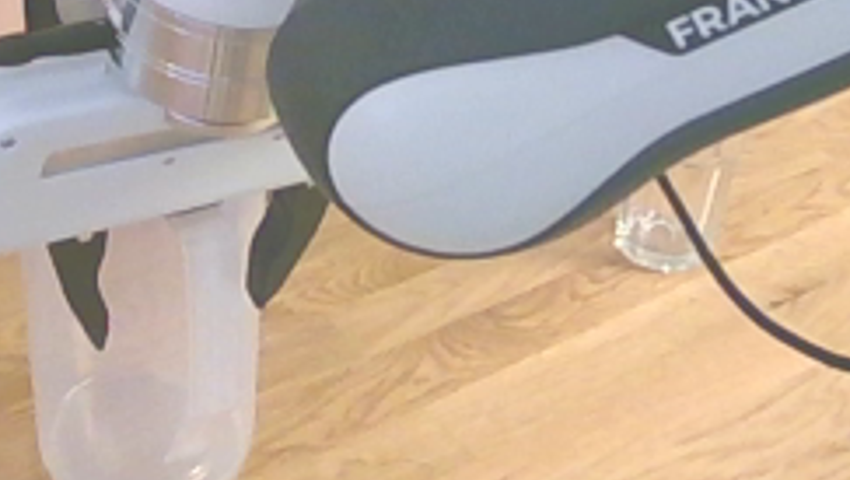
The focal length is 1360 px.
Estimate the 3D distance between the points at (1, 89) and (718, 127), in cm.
25.5
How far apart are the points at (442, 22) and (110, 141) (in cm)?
20.9
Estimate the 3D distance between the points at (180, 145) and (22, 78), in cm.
6.9
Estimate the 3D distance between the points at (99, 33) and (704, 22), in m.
0.24
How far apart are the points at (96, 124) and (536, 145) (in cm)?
20.4
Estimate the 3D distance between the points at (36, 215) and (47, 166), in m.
0.02
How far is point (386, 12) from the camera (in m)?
0.33
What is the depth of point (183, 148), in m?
0.52
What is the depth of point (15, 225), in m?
0.51
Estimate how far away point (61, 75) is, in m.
0.48
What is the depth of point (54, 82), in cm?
47.8
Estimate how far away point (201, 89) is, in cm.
46.3
